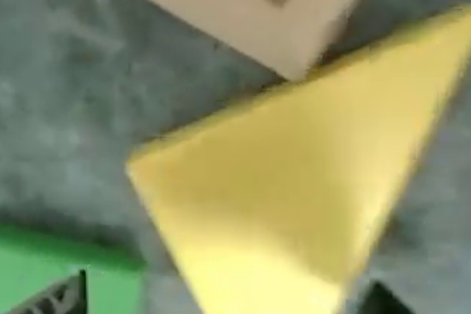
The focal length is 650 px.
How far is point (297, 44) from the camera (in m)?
0.115
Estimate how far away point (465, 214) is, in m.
0.138
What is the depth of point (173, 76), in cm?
12.7
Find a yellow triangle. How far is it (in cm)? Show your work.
Pixel: (271, 196)
Endpoints: (198, 123), (386, 221)
Apparent size = √((386 − 198)² + (221 − 123)²) = 212 px
Actual size ≈ 4.1 cm
Depth = focal length × actual size / apparent size = 650 × 4.1 / 212 = 12.6 cm
